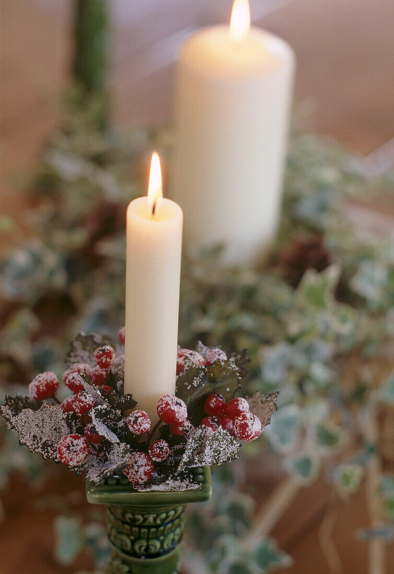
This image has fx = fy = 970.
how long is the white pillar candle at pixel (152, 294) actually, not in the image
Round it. Along its longest axis, the white pillar candle at pixel (152, 294) measures 4 inches.
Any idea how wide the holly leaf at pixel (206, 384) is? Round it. A gripper closing on the holly leaf at pixel (206, 384) needs an opening of about 1 inch.
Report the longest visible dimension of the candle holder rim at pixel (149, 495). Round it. The object referred to as the candle holder rim at pixel (149, 495) is roughly 2 inches long.
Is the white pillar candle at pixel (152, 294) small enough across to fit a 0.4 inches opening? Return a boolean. False
